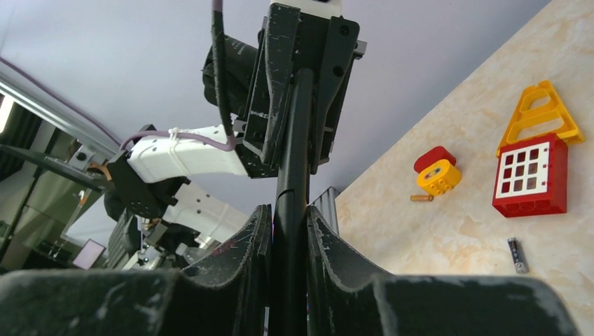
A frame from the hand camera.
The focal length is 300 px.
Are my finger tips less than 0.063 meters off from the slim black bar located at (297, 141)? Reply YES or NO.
YES
